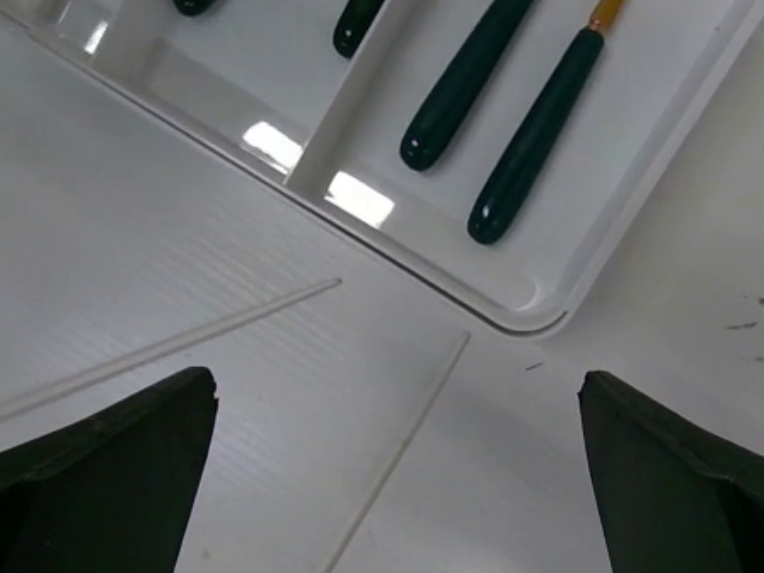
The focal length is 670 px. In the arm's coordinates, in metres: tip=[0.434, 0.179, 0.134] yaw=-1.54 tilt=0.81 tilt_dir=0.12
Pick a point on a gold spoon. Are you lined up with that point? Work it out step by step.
Gold spoon: pixel (505, 191)
Where the gripper would land if lowered straight down: (434, 327)
Offset right in the picture ≈ 0.027 m
Offset up in the picture ≈ 0.051 m
Picture right, in the arm's axes = (cos(yaw), sin(yaw)) = (cos(-1.54), sin(-1.54)) = (0.031, -1.000)
Picture up, in the arm's axes = (-sin(yaw), cos(yaw)) = (1.000, 0.031)
Move = offset right × picture right + offset up × picture up = 0.027 × (0.031, -1.000) + 0.051 × (1.000, 0.031) = (0.052, -0.025) m
New position = tip + move = (0.434, 0.179) + (0.052, -0.025) = (0.486, 0.154) m
Distance to move = √(0.052² + (-0.025)²) = 0.058 m
Lined up (within 0.02 m)? 0.058 ≥ 0.02, so no
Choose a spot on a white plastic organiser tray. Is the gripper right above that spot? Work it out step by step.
White plastic organiser tray: pixel (248, 77)
Where the gripper would land if lowered straight down: (434, 327)
Offset right in the picture ≈ -0.071 m
Offset up in the picture ≈ 0.095 m
Picture right, in the arm's axes = (cos(yaw), sin(yaw)) = (cos(-1.54), sin(-1.54)) = (0.031, -1.000)
Picture up, in the arm's axes = (-sin(yaw), cos(yaw)) = (1.000, 0.031)
Move = offset right × picture right + offset up × picture up = -0.071 × (0.031, -1.000) + 0.095 × (1.000, 0.031) = (0.093, 0.074) m
New position = tip + move = (0.434, 0.179) + (0.093, 0.074) = (0.527, 0.253) m
Distance to move = √(0.093² + 0.074²) = 0.119 m
Lined up (within 0.02 m)? 0.119 ≥ 0.02, so no
